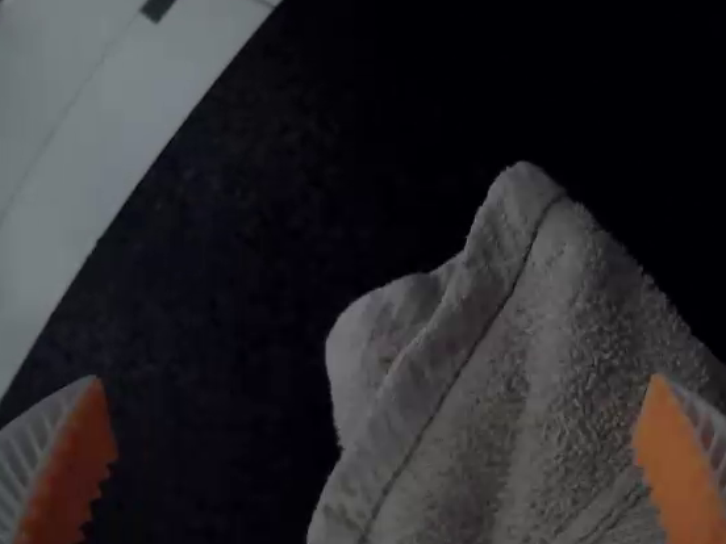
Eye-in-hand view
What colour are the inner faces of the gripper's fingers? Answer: The inner faces of the gripper's fingers are orange.
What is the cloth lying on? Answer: The cloth is lying on a dark, nearly black surface.
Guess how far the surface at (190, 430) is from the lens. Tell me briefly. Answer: About 280 millimeters.
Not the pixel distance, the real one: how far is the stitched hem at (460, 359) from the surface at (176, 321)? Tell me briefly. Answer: Looks like 192 millimeters.
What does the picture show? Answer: A dim view from a gripper with two ridged fingers shows a crumpled greyish towel on a dark surface, with a pale curved-edged object in the upper left.
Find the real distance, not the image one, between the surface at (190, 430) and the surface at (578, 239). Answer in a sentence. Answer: My estimate is 195 millimeters.
